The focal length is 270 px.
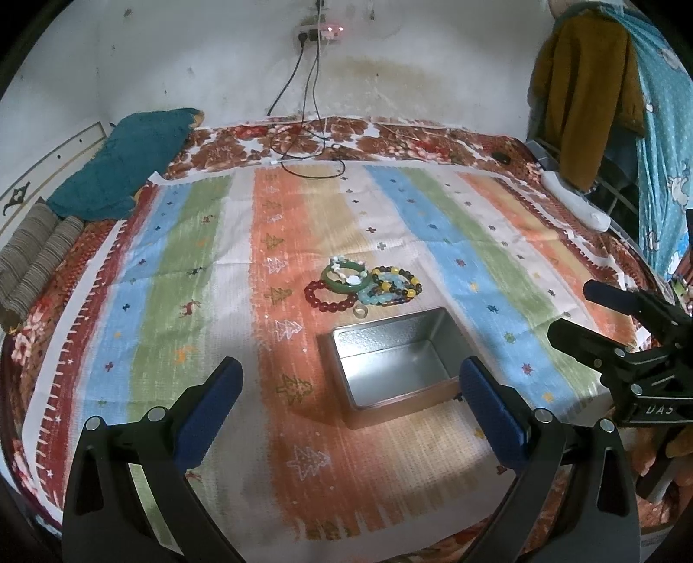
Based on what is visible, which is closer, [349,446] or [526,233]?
[349,446]

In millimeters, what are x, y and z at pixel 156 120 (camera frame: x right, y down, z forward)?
(-716, -608, 637)

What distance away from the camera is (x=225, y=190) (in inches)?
22.68

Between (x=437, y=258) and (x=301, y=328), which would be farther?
(x=437, y=258)

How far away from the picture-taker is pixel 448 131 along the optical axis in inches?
39.88

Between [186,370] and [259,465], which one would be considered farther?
[186,370]

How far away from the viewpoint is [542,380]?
0.989 feet

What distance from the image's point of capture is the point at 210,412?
0.078 m

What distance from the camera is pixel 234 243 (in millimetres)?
443

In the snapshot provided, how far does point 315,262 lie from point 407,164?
57.9cm

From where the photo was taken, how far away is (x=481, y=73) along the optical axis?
0.836 m

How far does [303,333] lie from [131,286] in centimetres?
32.9

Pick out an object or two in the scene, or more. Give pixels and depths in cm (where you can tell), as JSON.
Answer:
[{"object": "small ring", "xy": [360, 311]}, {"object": "open metal tin", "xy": [392, 360], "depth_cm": 31.5}, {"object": "striped cloth", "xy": [217, 269], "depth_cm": 39.4}, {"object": "multicoloured bead bracelet", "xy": [401, 284]}, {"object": "green bangle", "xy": [347, 277]}, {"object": "red bead bracelet", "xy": [330, 297]}]

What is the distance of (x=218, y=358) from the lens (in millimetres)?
288

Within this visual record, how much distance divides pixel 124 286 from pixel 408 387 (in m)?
0.485

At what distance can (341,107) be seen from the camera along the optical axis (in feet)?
2.997

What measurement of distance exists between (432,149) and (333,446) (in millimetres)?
1026

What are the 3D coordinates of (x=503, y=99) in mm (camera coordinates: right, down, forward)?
(774, -944, 936)
